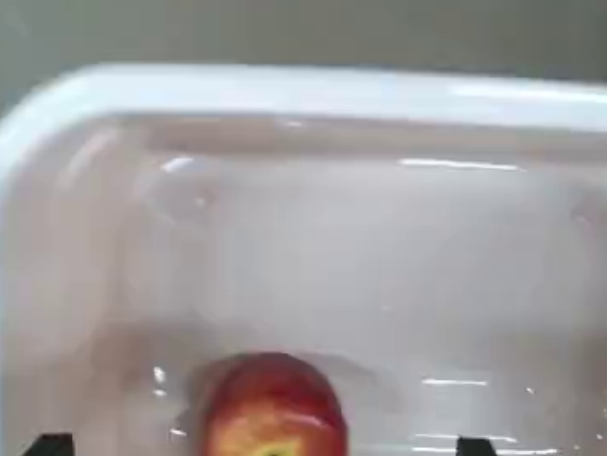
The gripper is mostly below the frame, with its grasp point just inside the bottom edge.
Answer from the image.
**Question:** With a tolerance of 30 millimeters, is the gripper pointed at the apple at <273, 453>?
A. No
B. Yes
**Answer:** A

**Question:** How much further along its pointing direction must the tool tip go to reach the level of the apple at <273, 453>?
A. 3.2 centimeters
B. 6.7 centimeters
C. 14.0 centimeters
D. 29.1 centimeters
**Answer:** C

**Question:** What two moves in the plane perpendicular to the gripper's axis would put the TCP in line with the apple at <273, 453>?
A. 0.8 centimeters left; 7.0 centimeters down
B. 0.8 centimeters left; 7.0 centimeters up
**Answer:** A

